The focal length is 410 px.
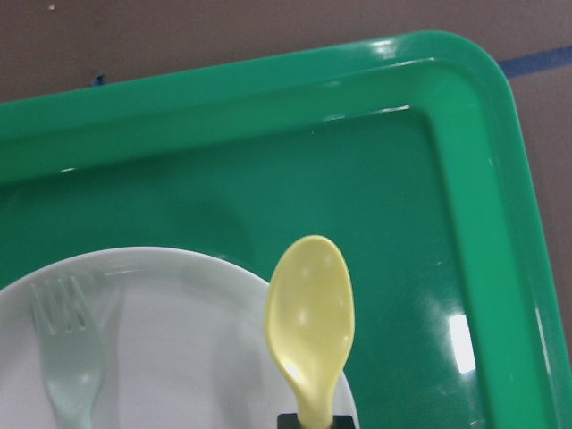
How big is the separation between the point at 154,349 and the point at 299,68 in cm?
13.5

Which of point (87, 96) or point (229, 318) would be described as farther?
point (229, 318)

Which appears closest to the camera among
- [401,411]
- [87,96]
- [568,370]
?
[87,96]

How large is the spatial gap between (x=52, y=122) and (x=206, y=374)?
0.401ft

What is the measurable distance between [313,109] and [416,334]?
0.393 ft

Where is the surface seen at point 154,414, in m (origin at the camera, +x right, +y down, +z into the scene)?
(-0.057, 0.086, 0.180)

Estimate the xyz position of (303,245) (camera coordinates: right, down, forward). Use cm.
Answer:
(0.6, 1.0, 14.9)

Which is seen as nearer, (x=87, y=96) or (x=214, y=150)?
(x=87, y=96)

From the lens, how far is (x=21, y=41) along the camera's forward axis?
187 millimetres

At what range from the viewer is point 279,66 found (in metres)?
0.167

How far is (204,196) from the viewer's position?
194 millimetres

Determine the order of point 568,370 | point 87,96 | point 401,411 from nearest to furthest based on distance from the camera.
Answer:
point 87,96, point 568,370, point 401,411

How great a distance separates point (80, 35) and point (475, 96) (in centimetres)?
18.1

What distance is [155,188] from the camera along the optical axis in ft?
0.627

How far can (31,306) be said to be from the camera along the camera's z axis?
172 mm

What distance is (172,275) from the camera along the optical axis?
0.183m

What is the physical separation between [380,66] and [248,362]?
140mm

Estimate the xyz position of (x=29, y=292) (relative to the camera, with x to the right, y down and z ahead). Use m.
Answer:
(-0.105, 0.031, 0.170)

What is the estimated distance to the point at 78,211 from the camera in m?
0.187

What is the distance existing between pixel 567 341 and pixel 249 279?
0.173 m

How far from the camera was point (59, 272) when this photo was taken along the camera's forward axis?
0.561ft

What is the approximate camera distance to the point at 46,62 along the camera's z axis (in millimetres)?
188
